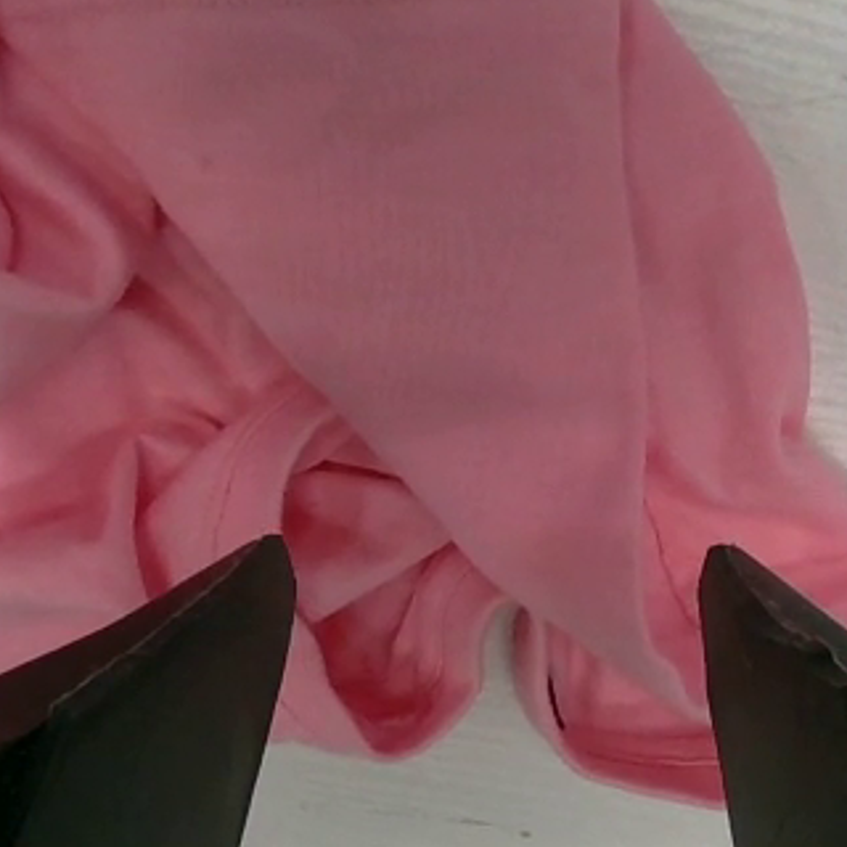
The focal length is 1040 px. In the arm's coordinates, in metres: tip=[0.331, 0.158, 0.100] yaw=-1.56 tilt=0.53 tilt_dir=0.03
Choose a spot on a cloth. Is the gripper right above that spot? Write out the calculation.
Cloth: at (194, 181)
Going straight down, the gripper lands at: (508, 457)
Gap right in the image: about -0.054 m
Gap up in the image: about 0.050 m
Image right, in the arm's axes = (cos(yaw), sin(yaw)) = (cos(-1.56), sin(-1.56)) = (0.011, -1.000)
Image up, in the arm's axes = (-sin(yaw), cos(yaw)) = (1.000, 0.011)
Move = gap right * image right + gap up * image up = -0.054 * (0.011, -1.000) + 0.050 * (1.000, 0.011) = (0.049, 0.055) m
Target = tip + move = (0.331, 0.158) + (0.049, 0.055) = (0.380, 0.213) m
Length of the move = sqrt(0.049^2 + 0.055^2) = 0.074 m
Lined up (within 0.02 m)? 0.074 >= 0.02, so no
